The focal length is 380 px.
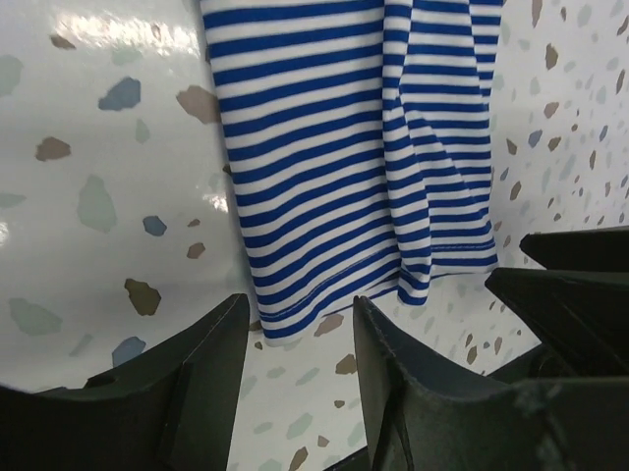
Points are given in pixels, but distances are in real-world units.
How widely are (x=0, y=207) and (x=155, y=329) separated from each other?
73mm

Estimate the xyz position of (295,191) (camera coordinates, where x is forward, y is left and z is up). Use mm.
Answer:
(176, 12, 22)

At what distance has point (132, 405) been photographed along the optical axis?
5.4cm

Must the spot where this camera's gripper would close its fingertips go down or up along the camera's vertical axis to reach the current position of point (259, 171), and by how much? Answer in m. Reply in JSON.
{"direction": "up", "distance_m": 0.053}

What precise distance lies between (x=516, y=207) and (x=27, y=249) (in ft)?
1.023

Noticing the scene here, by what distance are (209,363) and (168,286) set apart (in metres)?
0.082

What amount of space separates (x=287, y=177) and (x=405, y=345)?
101mm

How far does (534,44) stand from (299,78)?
0.632ft

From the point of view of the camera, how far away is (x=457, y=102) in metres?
0.210

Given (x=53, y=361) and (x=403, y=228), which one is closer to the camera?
(x=53, y=361)

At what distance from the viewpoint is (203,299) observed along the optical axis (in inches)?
6.85

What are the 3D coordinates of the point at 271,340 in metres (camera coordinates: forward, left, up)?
(0.199, 0.025, -0.053)

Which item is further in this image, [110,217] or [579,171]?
[579,171]

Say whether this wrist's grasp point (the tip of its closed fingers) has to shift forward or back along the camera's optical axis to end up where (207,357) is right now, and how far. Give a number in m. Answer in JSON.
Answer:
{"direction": "back", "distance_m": 0.058}

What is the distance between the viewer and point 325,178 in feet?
0.604

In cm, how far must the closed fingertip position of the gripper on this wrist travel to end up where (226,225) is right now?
5.0

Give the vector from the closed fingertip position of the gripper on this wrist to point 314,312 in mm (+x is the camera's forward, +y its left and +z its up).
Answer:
(47, -5, -13)

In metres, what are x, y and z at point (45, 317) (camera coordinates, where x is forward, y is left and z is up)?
(0.140, 0.102, -0.029)

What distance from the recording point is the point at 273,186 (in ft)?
0.550

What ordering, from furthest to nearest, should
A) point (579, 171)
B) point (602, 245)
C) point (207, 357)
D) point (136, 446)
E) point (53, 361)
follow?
point (579, 171) > point (602, 245) > point (53, 361) > point (207, 357) > point (136, 446)

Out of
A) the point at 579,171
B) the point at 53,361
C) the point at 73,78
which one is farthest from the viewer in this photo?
the point at 579,171

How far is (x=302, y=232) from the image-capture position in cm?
18.3

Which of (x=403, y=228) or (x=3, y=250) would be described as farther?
(x=403, y=228)

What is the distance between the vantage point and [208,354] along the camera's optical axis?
0.090 m

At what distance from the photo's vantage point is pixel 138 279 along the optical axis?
0.509 feet

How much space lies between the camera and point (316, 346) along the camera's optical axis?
8.80 inches

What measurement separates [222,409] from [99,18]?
5.08 inches
